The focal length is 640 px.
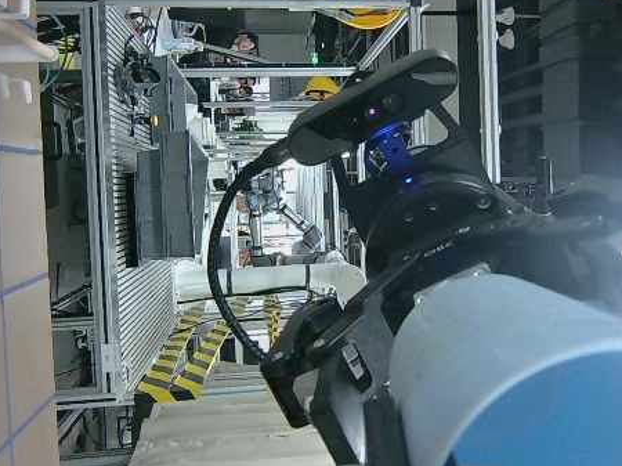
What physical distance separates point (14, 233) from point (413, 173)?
99.7cm

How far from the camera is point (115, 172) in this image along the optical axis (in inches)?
76.40

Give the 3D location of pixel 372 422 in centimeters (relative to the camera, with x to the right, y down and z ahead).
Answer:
(1.4, 4.2, 14.4)

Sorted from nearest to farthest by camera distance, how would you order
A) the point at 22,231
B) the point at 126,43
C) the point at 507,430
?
the point at 507,430, the point at 22,231, the point at 126,43

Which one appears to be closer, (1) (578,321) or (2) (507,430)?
(1) (578,321)

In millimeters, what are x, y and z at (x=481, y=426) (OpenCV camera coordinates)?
(49, 55, 183)

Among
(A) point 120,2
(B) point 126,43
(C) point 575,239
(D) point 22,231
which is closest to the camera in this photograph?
(C) point 575,239

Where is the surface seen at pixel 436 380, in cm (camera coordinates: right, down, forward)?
(2.8, 3.3, 14.3)

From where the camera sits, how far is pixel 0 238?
1076 mm

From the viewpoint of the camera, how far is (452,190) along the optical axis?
28.0cm

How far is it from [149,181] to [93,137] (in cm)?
24.6

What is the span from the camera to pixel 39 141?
1.262 metres

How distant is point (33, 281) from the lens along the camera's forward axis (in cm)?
122.1

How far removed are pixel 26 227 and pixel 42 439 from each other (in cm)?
40.0

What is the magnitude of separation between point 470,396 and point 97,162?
184.8cm

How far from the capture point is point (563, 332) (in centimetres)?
14.0

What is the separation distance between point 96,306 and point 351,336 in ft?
5.714

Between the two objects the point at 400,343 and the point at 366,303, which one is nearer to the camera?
the point at 400,343

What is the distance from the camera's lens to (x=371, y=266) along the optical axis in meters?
0.292

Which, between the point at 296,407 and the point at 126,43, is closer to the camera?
the point at 296,407

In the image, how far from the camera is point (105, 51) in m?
1.852

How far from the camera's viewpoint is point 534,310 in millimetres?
153

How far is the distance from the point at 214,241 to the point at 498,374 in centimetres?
24.4
